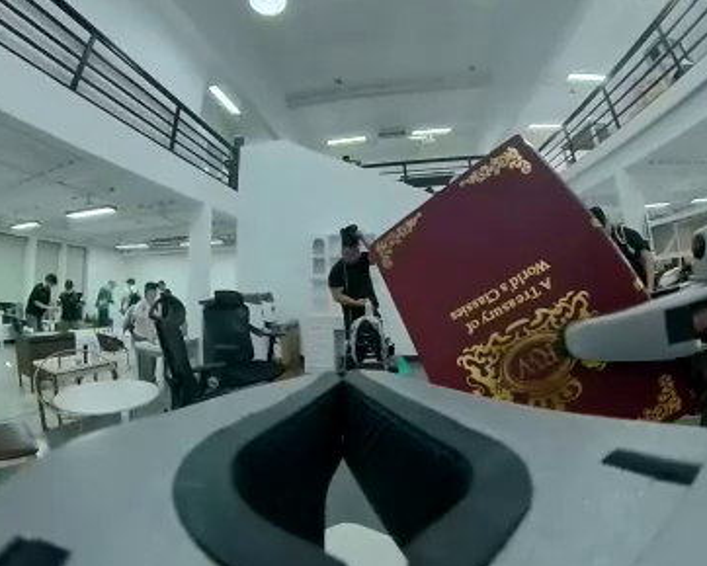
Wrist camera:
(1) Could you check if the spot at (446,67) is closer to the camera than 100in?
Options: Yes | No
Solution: No
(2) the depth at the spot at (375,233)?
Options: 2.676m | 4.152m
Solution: 4.152m
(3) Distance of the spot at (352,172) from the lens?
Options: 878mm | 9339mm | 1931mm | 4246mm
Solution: 4246mm
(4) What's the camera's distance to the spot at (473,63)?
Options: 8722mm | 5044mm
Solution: 5044mm
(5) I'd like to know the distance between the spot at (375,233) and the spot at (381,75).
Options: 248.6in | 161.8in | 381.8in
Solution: 161.8in
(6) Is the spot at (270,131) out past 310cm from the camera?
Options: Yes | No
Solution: Yes
